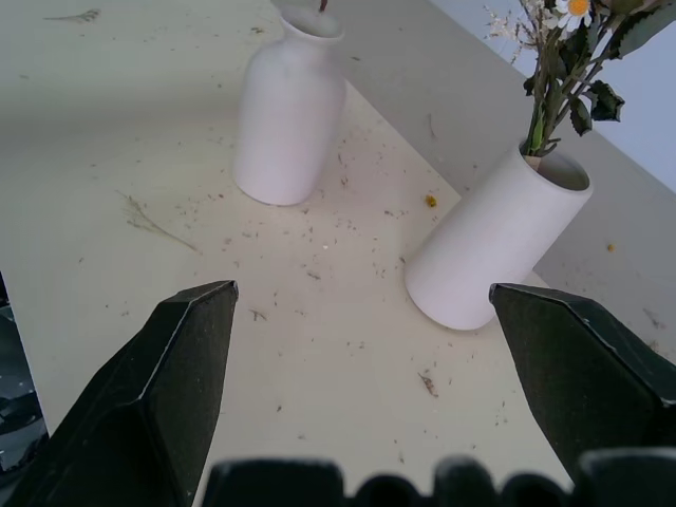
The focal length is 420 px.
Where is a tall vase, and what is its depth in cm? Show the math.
Pixel: (292, 105)
Endpoints: (242, 97), (339, 115)
Span in the image = sqrt((339 - 242)^2 + (115 - 97)^2) = 99 px
Actual span ≈ 7.2 cm
Distance = focal length * actual span / span in the image = 420 * 7.2 / 99 = 30.5 cm
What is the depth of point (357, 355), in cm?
29.1
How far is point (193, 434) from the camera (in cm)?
7.3
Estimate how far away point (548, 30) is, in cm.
22.2
